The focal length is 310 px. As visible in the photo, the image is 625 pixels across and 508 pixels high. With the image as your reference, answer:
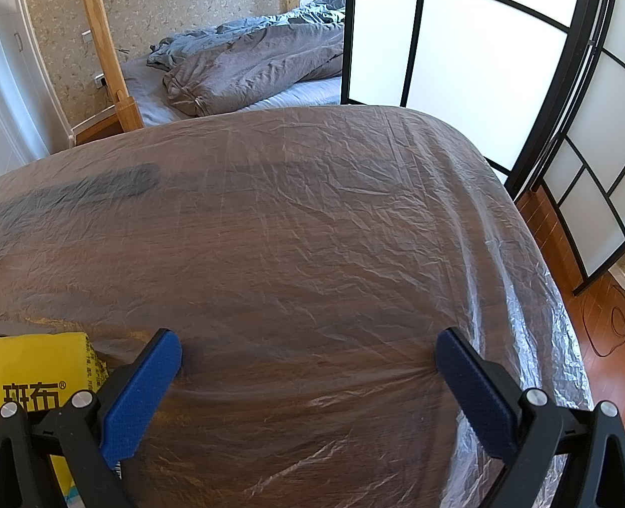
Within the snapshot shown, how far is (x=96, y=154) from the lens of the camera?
17.9 cm

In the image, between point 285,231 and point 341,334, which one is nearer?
point 341,334

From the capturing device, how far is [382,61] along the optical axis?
85.7 cm

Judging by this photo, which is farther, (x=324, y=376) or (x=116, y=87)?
(x=116, y=87)

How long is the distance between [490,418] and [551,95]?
0.917 m

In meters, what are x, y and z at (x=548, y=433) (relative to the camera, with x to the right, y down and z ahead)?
(0.056, 0.043, 0.047)

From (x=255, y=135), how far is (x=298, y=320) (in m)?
0.123

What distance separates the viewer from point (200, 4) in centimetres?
169.8

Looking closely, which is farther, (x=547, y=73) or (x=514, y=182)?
(x=514, y=182)

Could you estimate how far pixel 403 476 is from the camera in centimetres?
8.0

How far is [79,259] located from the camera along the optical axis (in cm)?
12.8

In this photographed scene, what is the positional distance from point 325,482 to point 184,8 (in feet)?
8.849

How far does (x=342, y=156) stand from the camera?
16.8cm

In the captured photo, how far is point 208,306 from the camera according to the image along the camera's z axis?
0.116 m

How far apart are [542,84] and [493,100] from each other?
0.175 m

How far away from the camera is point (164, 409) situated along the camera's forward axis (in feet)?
0.301

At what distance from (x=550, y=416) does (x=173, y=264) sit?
0.484ft

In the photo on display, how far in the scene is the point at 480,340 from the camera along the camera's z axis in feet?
0.349

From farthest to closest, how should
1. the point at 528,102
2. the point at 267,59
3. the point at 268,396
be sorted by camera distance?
the point at 267,59 > the point at 528,102 > the point at 268,396

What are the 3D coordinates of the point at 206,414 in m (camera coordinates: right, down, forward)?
(-0.037, 0.056, 0.092)

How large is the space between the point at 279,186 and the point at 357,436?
11.9 cm

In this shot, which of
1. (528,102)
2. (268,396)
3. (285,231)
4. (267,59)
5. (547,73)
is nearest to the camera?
(268,396)

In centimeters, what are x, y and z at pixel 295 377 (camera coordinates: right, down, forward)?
(-0.6, 4.3, 10.1)
